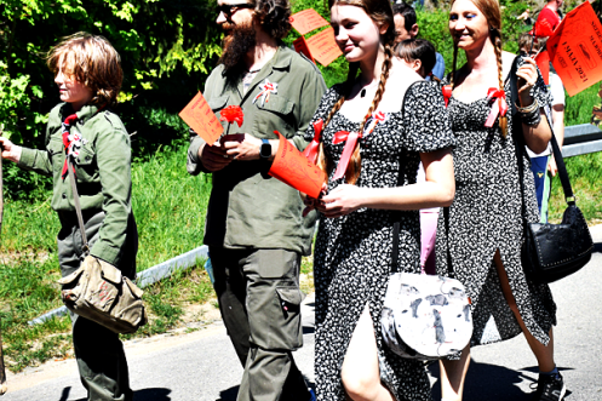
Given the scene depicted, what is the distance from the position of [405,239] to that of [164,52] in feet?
31.4

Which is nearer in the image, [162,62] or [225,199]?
[225,199]

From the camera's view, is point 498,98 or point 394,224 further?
point 498,98

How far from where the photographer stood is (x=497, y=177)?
425 centimetres

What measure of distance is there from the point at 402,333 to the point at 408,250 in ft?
1.17

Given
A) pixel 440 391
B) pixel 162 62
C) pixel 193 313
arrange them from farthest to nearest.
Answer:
pixel 162 62 > pixel 193 313 > pixel 440 391

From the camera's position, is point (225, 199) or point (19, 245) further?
point (19, 245)

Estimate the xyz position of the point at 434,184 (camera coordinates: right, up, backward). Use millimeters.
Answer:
(467, 55, -3092)

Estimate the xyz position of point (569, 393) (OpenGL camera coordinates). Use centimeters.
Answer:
(145, -104, -473)

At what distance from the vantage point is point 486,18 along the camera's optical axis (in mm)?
4190

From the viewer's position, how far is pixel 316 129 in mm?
3383

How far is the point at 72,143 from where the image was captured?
3.98m

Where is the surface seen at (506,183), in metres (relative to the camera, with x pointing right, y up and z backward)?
(1.00, 0.08, -4.27)

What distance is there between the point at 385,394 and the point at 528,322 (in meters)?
1.41

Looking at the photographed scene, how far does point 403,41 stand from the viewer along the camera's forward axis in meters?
5.83

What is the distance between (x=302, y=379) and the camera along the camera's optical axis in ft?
14.8

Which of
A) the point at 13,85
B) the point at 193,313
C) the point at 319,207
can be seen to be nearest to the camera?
the point at 319,207

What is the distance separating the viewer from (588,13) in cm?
423

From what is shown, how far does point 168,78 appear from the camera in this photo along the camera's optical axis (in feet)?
44.1

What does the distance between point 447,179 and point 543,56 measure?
1.43 m

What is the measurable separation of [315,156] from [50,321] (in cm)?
370

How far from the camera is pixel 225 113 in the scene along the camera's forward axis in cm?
366

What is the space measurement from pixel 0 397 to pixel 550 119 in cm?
345
